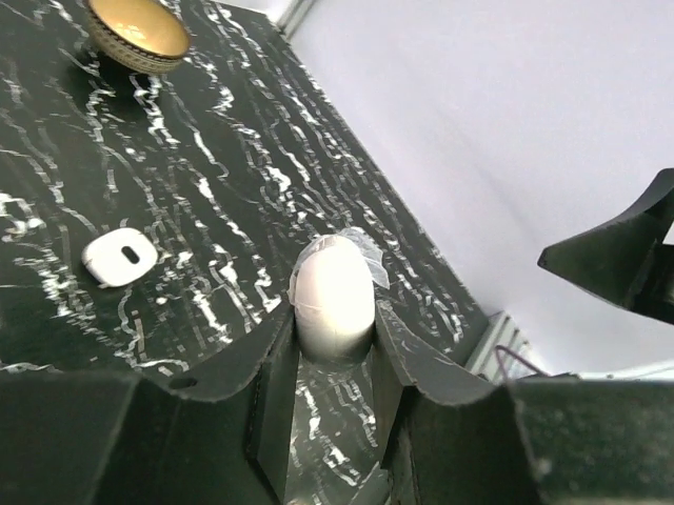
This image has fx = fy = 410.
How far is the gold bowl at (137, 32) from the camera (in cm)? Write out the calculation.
Real span ~ 10.7 cm
Edges: (92, 37), (189, 37)
Span in the image = 189 - 92 = 97 px
Depth = focal length * real span / span in the image = 410 * 10.7 / 97 = 45.2 cm
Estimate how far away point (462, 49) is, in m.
0.69
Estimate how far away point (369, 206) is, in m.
0.68
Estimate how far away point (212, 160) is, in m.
0.50
